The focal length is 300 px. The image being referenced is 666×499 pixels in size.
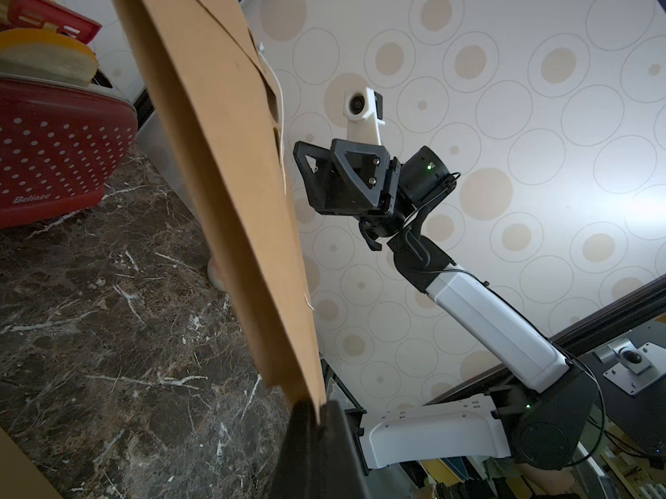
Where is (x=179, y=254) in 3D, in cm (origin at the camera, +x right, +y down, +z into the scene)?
(-30.9, 0.9, 58.9)

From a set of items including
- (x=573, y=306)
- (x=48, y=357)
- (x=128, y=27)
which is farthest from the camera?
(x=573, y=306)

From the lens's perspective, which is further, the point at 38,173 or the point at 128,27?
the point at 38,173

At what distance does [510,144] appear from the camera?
651 millimetres

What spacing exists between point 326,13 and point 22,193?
0.617m

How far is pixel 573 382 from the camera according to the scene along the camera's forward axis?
37.4 centimetres

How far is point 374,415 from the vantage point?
0.488 meters

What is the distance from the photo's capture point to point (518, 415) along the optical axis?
0.403m

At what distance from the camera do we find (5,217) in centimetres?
33.7

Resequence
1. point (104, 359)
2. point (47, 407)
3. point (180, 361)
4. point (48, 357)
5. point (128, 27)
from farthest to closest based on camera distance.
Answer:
point (180, 361), point (104, 359), point (48, 357), point (47, 407), point (128, 27)

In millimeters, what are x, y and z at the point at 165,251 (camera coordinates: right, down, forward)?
(-323, 3, 566)

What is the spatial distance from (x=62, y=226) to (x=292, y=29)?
56.9 centimetres

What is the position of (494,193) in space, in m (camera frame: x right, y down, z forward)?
(0.345, -0.114, 0.676)

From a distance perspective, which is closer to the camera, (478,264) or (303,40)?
(303,40)

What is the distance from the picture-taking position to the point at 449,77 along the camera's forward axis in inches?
25.08

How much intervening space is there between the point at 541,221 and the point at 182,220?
78.2 centimetres

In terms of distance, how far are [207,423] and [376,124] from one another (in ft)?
1.484

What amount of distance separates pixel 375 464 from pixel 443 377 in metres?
0.384

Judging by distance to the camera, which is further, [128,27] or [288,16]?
[288,16]

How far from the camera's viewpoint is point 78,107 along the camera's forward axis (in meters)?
0.314

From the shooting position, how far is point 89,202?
1.506 feet

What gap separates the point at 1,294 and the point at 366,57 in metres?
0.700

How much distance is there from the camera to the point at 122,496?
0.310m
